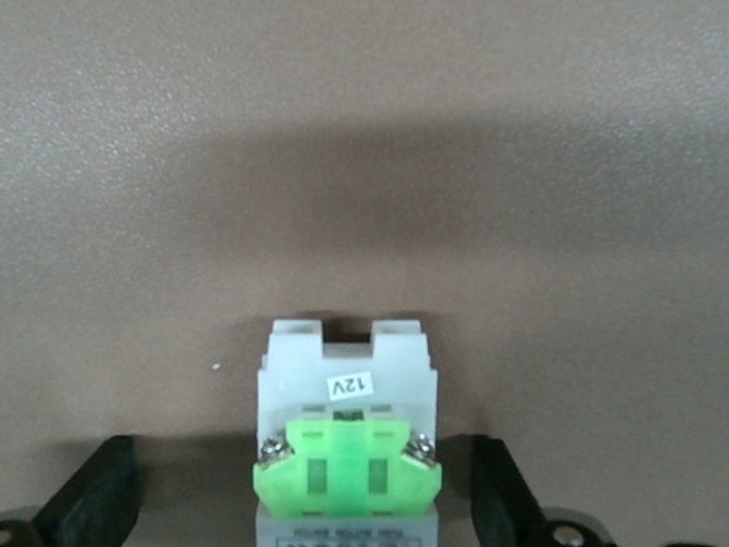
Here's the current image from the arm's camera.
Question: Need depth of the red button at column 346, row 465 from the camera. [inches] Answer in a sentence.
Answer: The camera sees the red button at column 346, row 465 at a depth of 4.7 in.

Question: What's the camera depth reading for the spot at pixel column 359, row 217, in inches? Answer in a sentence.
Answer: The distance between the lens and the spot at pixel column 359, row 217 is 5.4 in.

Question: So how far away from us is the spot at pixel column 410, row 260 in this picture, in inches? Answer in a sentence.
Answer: Seen from the camera, the spot at pixel column 410, row 260 lies at a depth of 5.5 in.

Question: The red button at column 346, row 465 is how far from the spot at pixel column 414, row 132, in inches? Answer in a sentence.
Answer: Measured point to point, the spot at pixel column 414, row 132 and the red button at column 346, row 465 are 2.9 in apart.

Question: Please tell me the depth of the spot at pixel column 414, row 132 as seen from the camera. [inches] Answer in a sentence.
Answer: The estimated depth of the spot at pixel column 414, row 132 from the camera is 5.3 in.

